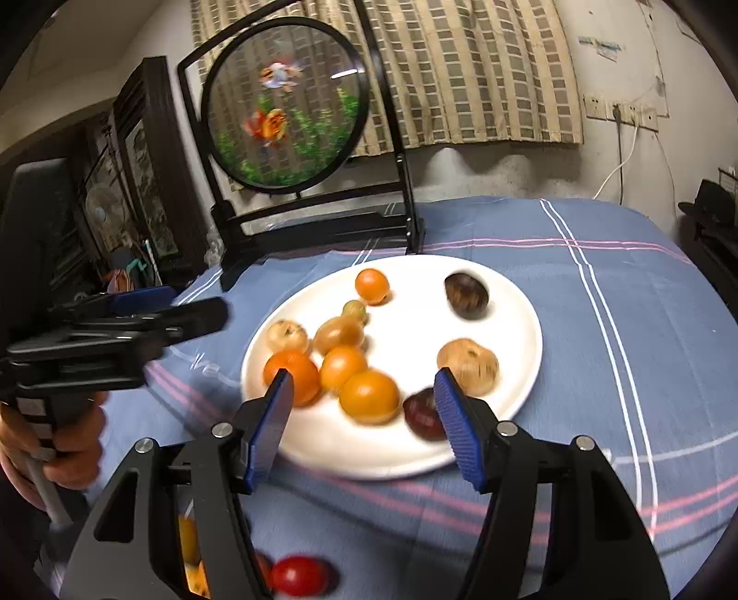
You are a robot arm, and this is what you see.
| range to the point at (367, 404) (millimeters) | 175 |
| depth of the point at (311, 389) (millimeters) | 206 |
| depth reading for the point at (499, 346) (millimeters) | 214 |
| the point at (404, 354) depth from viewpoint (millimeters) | 244 |
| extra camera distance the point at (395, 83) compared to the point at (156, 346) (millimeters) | 588 |
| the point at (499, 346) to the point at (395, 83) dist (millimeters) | 852 |
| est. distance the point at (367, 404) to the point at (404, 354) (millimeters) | 79 |
